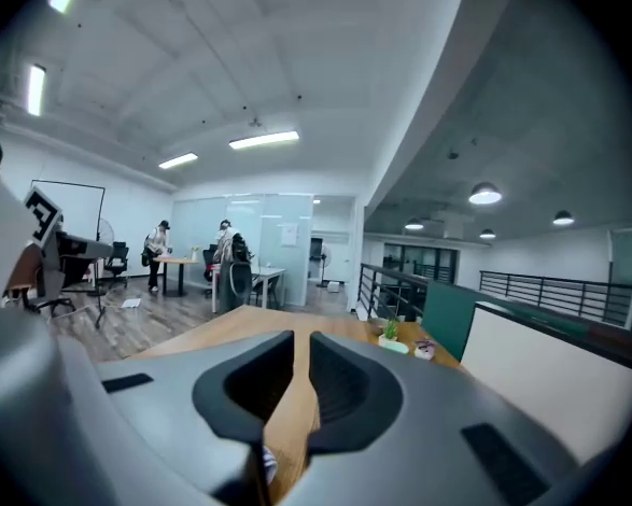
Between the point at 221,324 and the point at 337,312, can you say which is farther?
the point at 337,312

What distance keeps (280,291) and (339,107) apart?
3774 millimetres

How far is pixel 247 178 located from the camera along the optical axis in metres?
3.662

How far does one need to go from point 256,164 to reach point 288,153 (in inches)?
33.06

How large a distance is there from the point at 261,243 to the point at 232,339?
328.1 cm

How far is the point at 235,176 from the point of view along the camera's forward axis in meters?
3.704

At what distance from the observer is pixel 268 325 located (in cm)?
64.9

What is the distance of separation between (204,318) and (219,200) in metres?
3.023

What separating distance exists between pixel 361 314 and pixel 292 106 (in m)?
4.127

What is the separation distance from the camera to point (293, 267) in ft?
11.463

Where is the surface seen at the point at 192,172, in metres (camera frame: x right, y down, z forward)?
(-3.795, -2.511, 3.906)

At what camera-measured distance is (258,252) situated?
3.581 m

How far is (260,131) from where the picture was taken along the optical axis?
3.000 metres

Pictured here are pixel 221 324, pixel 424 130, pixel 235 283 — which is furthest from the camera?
pixel 235 283

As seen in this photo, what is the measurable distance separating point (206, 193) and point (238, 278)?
11.242ft

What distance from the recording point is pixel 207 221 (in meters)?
3.760

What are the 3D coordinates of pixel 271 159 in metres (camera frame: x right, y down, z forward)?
(-1.055, -2.294, 3.562)

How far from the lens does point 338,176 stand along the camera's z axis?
11.097 ft

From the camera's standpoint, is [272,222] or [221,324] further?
[272,222]

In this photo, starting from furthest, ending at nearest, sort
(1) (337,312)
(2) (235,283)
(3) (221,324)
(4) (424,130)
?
(1) (337,312) → (2) (235,283) → (4) (424,130) → (3) (221,324)

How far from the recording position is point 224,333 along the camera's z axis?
0.531 meters

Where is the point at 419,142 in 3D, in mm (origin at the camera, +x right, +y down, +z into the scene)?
(1094, -1137, 1355)

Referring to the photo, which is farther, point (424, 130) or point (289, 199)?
point (289, 199)
